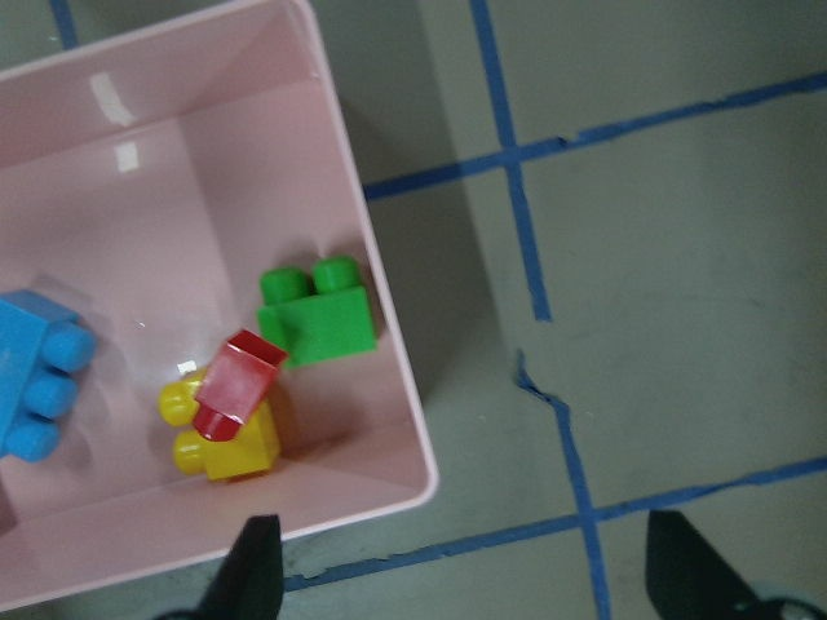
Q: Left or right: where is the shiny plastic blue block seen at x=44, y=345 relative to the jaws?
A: left
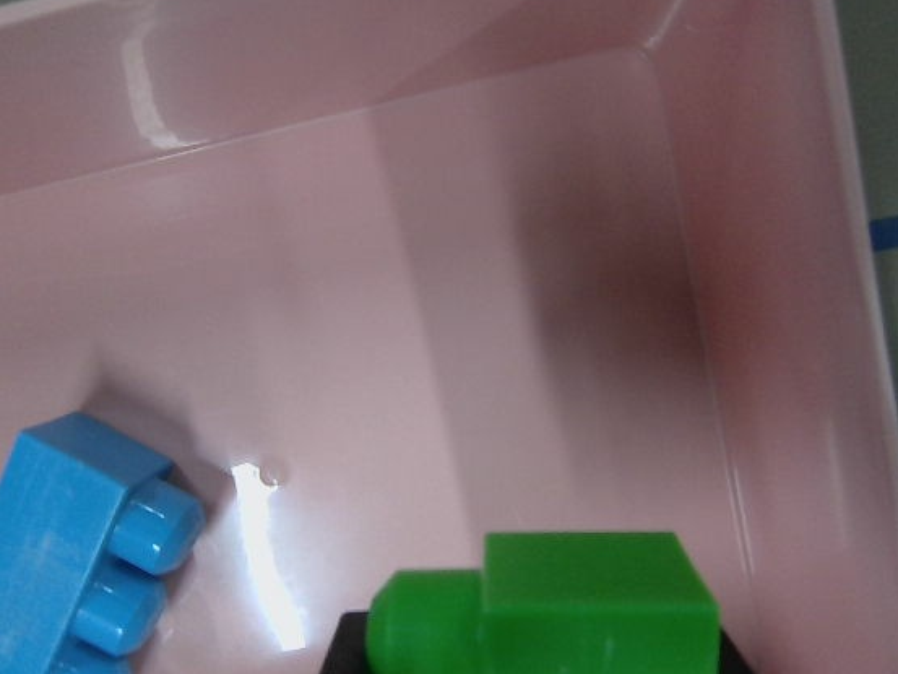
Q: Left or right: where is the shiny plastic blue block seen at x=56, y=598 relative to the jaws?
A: left
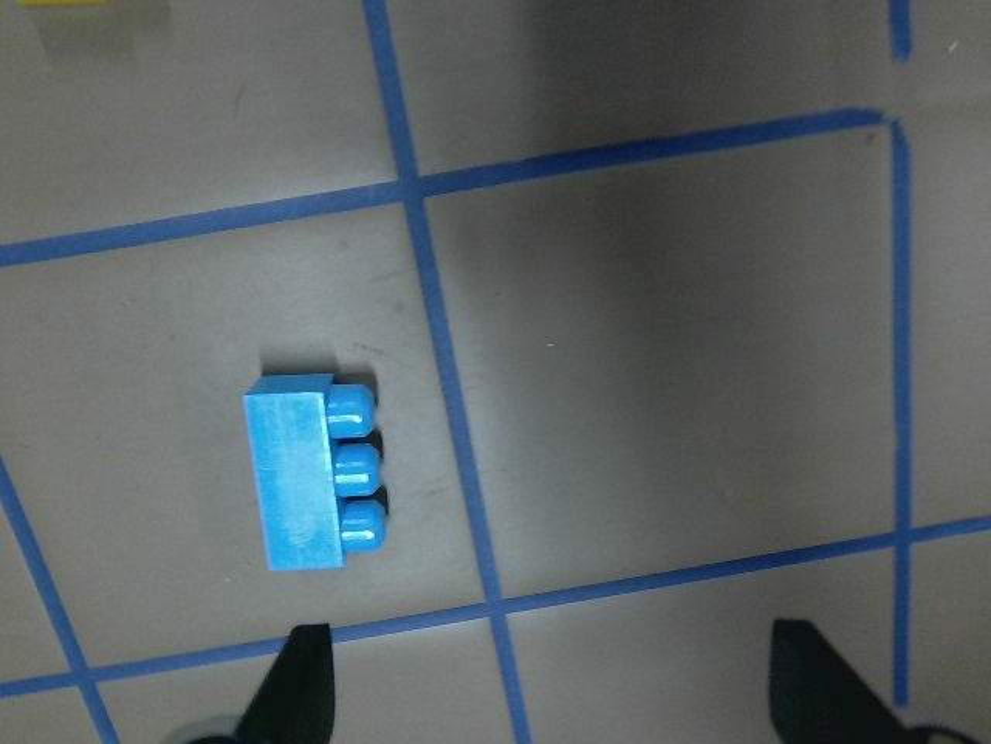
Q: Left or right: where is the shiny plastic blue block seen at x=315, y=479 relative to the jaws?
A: left
